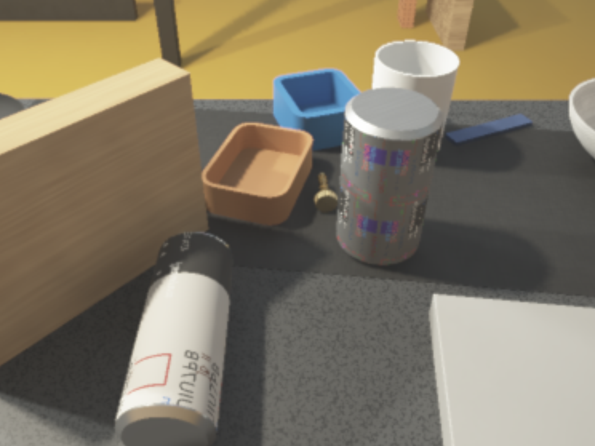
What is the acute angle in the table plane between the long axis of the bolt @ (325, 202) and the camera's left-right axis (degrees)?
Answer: 86 deg
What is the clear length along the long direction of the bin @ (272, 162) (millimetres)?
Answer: 96 mm
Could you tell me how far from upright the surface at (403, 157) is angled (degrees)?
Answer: 0 deg
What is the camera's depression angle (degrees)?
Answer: 42 deg
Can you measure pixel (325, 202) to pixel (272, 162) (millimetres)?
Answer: 83 mm
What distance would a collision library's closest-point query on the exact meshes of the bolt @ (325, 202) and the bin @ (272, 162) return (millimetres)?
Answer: 12 mm
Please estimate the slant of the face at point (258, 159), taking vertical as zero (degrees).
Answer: 90 deg
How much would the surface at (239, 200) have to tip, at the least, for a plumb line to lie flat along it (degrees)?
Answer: 1 deg
